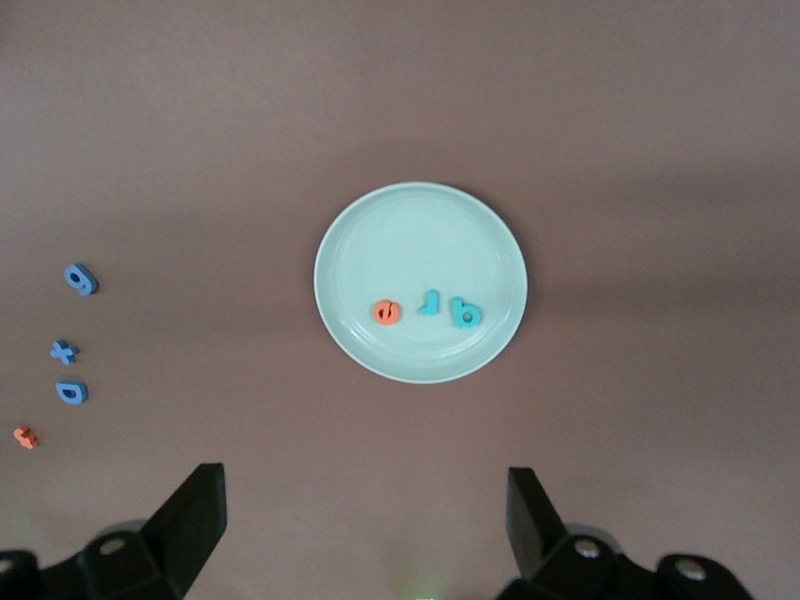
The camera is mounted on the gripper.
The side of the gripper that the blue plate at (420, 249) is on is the right.
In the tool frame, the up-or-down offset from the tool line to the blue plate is 7 centimetres up.
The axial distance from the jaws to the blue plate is 30 centimetres.
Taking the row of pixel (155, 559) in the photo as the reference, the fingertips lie above it.
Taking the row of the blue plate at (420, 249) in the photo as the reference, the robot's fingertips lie below it.
